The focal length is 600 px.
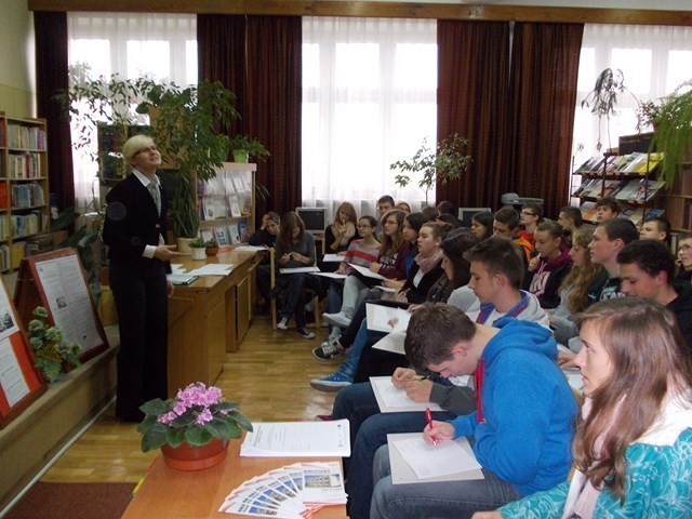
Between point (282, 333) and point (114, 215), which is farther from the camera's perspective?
point (282, 333)

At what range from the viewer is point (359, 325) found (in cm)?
422

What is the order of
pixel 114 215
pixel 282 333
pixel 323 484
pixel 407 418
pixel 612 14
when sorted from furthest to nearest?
1. pixel 612 14
2. pixel 282 333
3. pixel 114 215
4. pixel 407 418
5. pixel 323 484

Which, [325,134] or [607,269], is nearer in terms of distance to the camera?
[607,269]

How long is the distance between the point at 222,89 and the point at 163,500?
4560 millimetres

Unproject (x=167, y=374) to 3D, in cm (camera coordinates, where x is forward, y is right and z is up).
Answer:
(351, -104, -67)

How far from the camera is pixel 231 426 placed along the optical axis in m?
1.72

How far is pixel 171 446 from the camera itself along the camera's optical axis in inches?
65.1

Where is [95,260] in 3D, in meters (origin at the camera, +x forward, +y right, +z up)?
(3.95, -1.64, 0.00)

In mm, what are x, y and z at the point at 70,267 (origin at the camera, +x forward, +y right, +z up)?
(3402, -1553, -46)

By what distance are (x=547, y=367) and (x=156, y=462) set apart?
1158mm

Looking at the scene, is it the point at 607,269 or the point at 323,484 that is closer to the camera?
the point at 323,484

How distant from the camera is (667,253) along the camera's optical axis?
8.00 feet

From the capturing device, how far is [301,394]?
391 centimetres

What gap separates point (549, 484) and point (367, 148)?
6276 mm

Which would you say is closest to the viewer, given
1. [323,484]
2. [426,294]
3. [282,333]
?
[323,484]

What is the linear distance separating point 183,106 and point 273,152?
2.68m

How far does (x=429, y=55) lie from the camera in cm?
750

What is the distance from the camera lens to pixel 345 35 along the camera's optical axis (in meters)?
7.39

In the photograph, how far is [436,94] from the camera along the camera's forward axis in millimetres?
7547

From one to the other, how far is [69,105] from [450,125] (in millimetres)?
4351

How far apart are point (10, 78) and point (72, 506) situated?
607 centimetres

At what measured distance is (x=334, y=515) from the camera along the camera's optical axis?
1473mm
